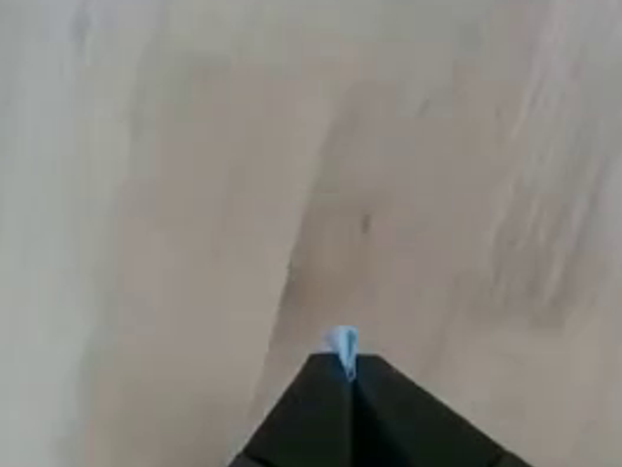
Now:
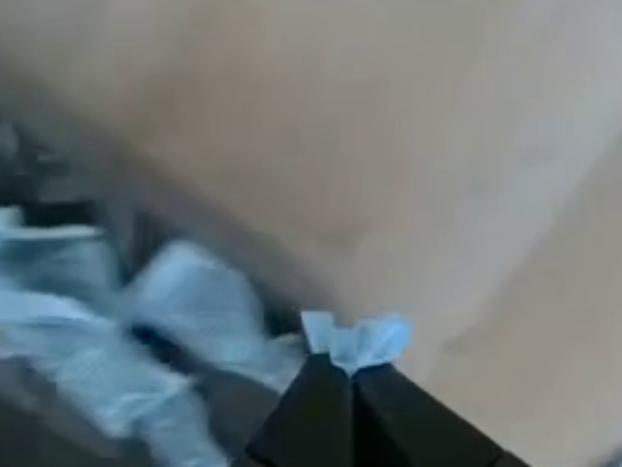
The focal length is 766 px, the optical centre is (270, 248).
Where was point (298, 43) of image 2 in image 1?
[592, 448]
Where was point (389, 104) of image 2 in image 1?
out of view
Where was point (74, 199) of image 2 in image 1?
out of view
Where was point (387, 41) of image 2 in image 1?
out of view
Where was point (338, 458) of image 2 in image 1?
on the gripper
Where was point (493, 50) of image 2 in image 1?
out of view
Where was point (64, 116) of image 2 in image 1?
out of view
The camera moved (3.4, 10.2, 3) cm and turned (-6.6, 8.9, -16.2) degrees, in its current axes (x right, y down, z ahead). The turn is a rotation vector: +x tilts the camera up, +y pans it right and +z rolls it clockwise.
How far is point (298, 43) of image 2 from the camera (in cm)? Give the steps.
In image 1: (592, 448)
Lens distortion: small
With the camera's turn undone = (592, 448) rotated by (6.6, -8.9, 16.2) degrees = (404, 410)
Shift in y = 410 − 43 = 367 px
Pixels from centre = 410 − 248 = 162 px
Depth = (focal length × move down − pixels from centre × move ahead) / shift = (766 × 10.2 − 162 × 3) / 367 = (7813.2 − 486) / 367 = 7327.2 / 367 = 20.0 cm
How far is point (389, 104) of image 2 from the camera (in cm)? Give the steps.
In image 1: out of view, so can't triangulate
Estimated depth ≈ 20.7 cm
